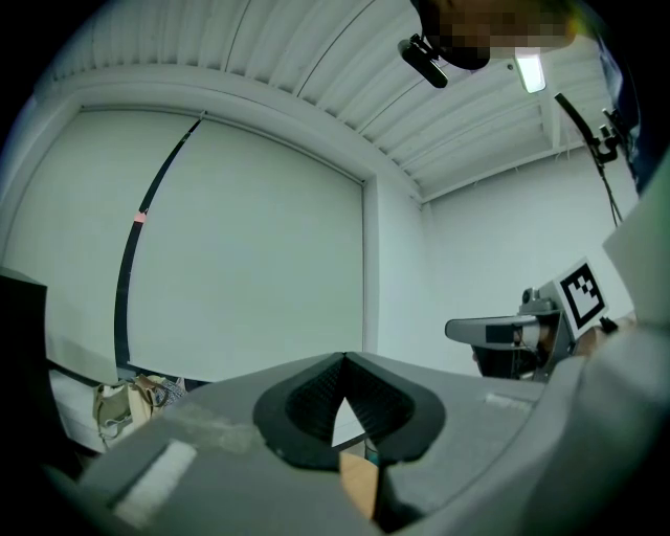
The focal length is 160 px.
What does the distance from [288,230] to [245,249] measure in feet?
1.07

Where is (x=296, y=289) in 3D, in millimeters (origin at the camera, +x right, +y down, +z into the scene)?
(-267, 147, 1059)

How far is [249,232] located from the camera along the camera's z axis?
950 mm

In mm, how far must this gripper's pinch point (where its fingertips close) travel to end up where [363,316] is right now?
1269

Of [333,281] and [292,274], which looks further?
[333,281]

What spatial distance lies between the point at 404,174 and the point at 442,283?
1.41 meters

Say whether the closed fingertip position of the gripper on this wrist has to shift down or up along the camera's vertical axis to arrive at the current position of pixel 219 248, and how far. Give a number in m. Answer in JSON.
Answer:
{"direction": "up", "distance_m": 0.174}

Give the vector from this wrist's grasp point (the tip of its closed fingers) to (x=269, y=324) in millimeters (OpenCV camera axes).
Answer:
(-430, 304, 824)

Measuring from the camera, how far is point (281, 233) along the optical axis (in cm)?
106.1

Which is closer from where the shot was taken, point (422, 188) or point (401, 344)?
point (401, 344)

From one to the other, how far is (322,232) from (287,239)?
29.9 centimetres

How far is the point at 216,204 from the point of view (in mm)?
849

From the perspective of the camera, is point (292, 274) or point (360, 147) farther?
point (360, 147)

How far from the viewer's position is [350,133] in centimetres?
126.4

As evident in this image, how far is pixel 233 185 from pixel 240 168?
168 millimetres

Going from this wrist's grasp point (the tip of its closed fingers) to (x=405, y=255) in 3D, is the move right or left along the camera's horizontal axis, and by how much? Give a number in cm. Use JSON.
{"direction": "right", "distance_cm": 69.8}

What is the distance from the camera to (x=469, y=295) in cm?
139.9

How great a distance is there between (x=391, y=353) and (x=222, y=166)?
1959mm

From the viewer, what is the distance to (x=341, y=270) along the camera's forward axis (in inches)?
50.16

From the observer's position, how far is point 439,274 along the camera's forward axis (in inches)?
67.68

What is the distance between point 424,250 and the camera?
5.797 ft

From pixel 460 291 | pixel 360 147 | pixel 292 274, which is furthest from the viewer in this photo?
pixel 460 291

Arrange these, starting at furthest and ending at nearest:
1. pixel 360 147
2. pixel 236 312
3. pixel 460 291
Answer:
1. pixel 460 291
2. pixel 360 147
3. pixel 236 312

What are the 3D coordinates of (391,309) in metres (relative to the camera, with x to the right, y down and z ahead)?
(0.467, 0.350, 1.271)

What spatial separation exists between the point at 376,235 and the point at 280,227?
816mm

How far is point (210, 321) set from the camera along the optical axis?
76.6 centimetres

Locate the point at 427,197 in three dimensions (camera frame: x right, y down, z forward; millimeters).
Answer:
(1225, -947, 1829)
